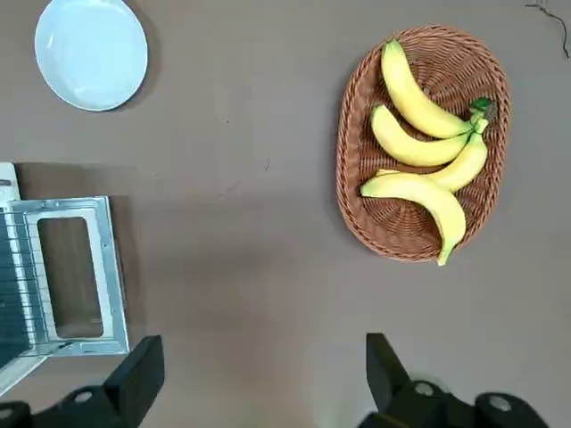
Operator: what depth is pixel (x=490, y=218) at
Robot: 592 mm.
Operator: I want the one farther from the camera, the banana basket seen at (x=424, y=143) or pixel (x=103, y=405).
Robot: The banana basket seen at (x=424, y=143).
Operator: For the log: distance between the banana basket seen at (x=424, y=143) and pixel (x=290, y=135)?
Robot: 214 mm.
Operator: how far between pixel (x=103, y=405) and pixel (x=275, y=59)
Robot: 564 mm.
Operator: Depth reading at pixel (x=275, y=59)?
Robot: 564 mm.
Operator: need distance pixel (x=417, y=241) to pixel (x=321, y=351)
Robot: 272 mm.
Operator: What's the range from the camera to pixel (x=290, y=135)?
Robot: 583 mm.
